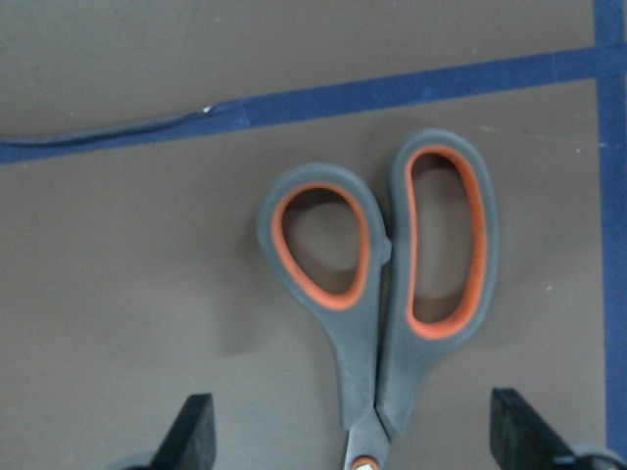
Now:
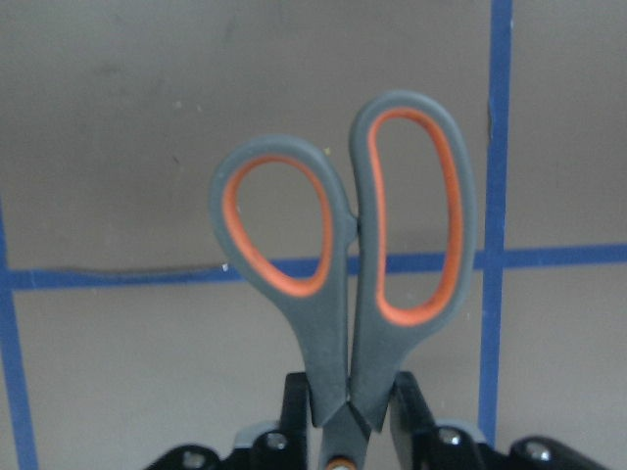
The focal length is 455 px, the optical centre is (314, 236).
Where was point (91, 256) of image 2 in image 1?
[15, 114]
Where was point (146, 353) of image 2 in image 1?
[112, 254]
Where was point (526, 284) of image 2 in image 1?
out of view
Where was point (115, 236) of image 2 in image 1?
[44, 80]
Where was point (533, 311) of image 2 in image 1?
out of view
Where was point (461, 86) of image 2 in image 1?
out of view
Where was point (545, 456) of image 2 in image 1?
on the gripper
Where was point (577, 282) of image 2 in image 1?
out of view
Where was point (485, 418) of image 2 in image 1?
[614, 310]
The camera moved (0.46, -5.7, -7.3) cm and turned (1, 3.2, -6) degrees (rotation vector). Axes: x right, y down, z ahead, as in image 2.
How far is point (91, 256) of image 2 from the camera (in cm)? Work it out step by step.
Same point in image 1: (15, 114)
Lens distortion: small
Corrected for the turn = (15, 114) rotated by (-1, -3.2, 6) degrees = (-6, 85)
Shift in y = 85 - 256 = -171 px
Pixels from centre = 85 - 236 = -151 px
Depth = (focal length * move down - pixels from centre * move ahead) / shift = (455 * (-5.7) - (-151) * (-7.3)) / (-171) = (-2593.5 - 1102.3) / (-171) = -3695.8 / (-171) = 21.6 cm
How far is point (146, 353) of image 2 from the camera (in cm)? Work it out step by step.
Same point in image 1: (112, 254)
Lens distortion: small
Corrected for the turn = (112, 254) rotated by (-1, -3.2, 6) degrees = (79, 239)
Shift in y = 239 - 353 = -114 px
Pixels from centre = 239 - 236 = 3 px
Depth = (focal length * move down - pixels from centre * move ahead) / shift = (455 * (-5.7) - 3 * (-7.3)) / (-114) = (-2593.5 - (-21.9)) / (-114) = -2571.6 / (-114) = 22.6 cm
